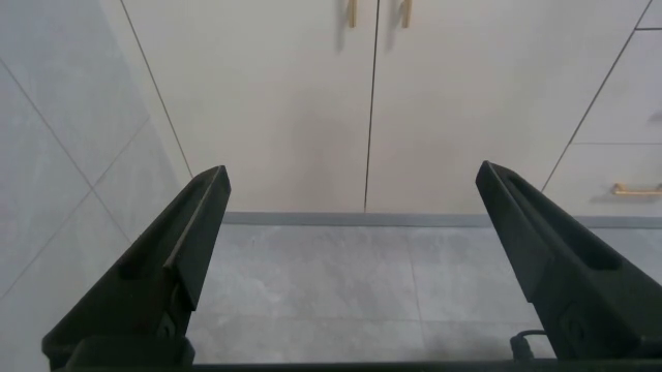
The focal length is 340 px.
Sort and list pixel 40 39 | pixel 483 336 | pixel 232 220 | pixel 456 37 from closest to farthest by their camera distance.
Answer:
pixel 40 39 → pixel 456 37 → pixel 483 336 → pixel 232 220

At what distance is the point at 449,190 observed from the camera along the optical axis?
814 millimetres

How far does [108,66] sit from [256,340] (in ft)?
2.034

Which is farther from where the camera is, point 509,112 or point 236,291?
point 236,291

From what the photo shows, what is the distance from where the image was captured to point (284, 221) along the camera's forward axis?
1.010 metres

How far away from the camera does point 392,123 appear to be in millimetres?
678

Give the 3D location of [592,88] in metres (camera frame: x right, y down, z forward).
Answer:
(0.482, -0.184, 0.611)

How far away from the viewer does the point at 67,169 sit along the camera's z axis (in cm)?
46.4

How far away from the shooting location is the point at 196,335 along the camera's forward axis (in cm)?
78.1

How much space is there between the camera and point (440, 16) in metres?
0.530

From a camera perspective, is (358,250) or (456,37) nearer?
(456,37)

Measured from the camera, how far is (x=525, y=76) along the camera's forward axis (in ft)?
1.962

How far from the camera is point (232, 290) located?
34.09 inches

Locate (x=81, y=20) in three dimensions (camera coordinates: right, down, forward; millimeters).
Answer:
(-359, -245, 488)

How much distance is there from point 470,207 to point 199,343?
72.7 cm

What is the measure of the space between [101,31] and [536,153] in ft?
2.766

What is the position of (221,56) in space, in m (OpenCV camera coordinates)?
(-0.185, -0.229, 0.583)

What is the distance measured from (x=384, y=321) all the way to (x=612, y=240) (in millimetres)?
670

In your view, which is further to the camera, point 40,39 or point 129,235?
point 129,235

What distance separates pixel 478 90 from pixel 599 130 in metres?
0.290

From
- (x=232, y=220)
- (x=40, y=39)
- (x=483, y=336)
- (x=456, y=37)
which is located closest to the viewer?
(x=40, y=39)

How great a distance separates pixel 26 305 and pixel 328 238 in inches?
26.79

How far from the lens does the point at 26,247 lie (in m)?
0.401
